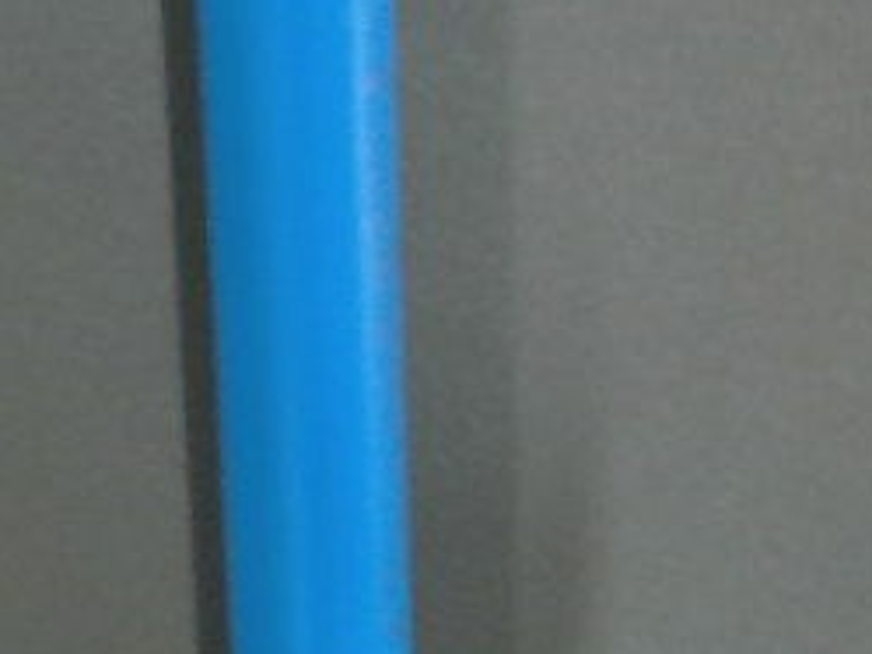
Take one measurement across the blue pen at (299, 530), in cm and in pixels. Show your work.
True size ≈ 1.4 cm
Edge pixels: (230, 533), (405, 527)
Size in the image = √((405 - 230)² + (533 - 527)²) = 175 px
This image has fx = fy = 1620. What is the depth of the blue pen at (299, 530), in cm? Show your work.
Depth = focal length × true size / size in the image = 1620 × 1.4 / 175 = 13.0 cm
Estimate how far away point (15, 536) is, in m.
0.142
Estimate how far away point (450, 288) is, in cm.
14.3
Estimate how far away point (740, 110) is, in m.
0.143
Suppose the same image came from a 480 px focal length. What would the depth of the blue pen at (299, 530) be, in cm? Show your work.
Depth = focal length × true size / size in the image = 480 × 1.4 / 175 = 3.8 cm
